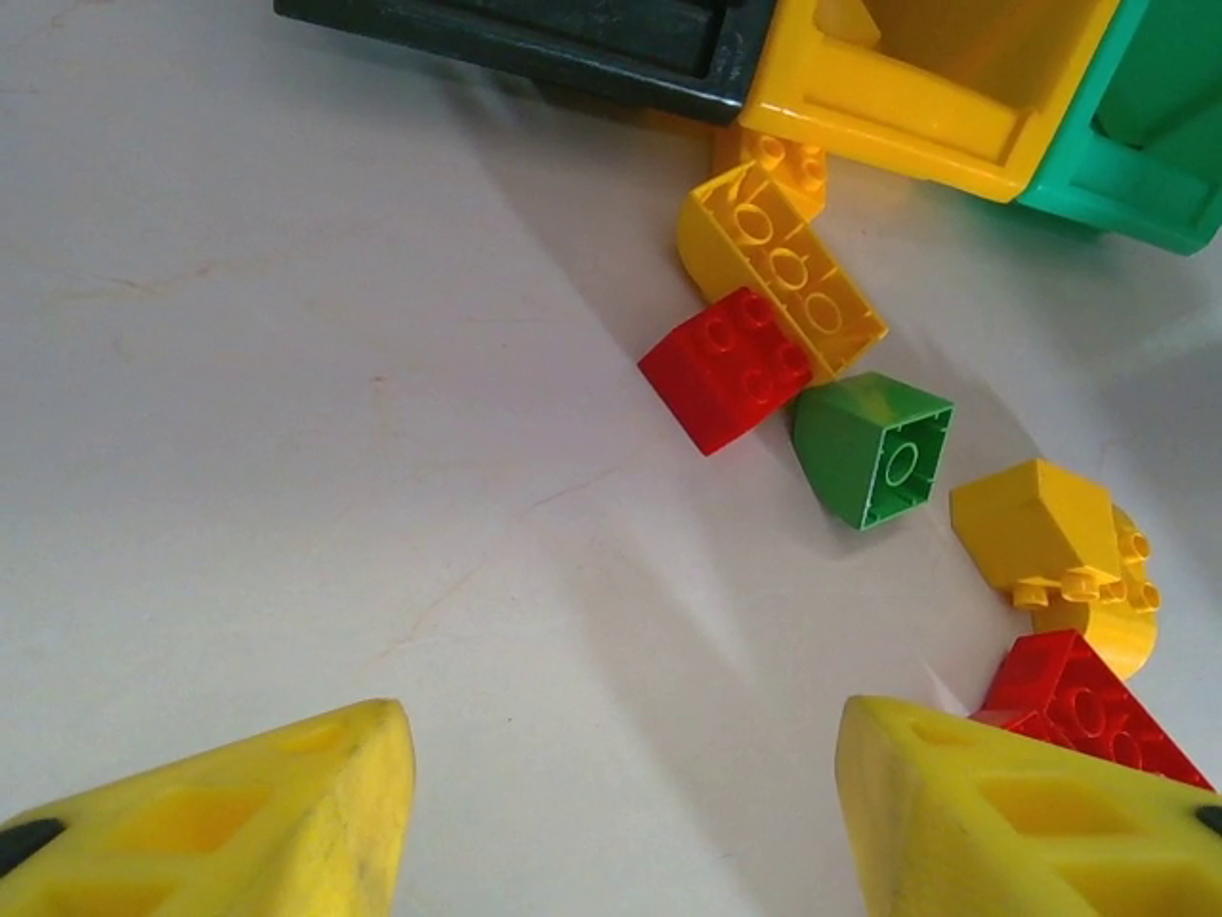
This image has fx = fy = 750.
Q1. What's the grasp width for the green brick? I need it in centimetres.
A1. I'd say 4.2 centimetres.

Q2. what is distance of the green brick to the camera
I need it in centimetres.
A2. Looks like 19.5 centimetres.

